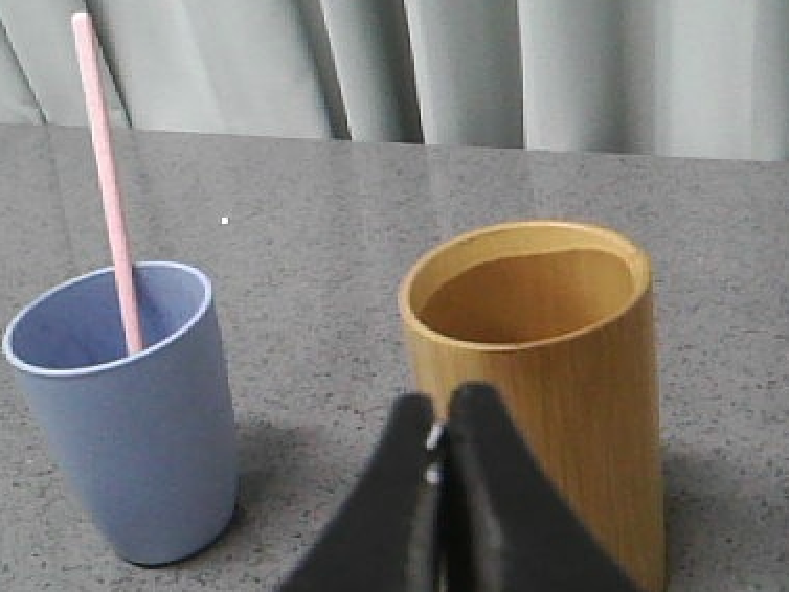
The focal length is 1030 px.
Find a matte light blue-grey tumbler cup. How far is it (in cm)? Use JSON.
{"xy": [141, 427], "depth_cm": 37.7}
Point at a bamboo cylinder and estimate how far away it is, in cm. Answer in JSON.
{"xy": [536, 308], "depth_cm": 37.4}
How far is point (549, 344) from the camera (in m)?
0.30
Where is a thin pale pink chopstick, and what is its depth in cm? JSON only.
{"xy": [84, 36], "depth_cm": 42.0}
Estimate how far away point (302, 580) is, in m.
0.08
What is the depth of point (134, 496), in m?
0.39
